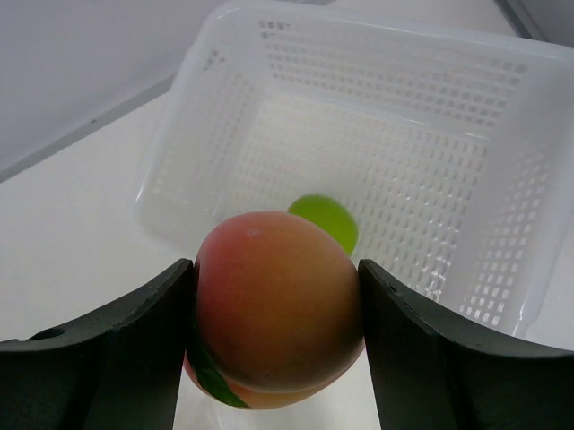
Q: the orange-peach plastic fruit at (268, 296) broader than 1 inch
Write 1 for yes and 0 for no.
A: 1
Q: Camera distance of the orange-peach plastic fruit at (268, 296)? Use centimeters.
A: About 11.1 centimeters
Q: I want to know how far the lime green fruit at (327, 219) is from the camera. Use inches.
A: About 12.5 inches
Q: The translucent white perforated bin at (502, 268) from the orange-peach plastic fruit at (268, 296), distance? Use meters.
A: About 0.239 meters
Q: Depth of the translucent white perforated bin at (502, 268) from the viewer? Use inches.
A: About 10.8 inches
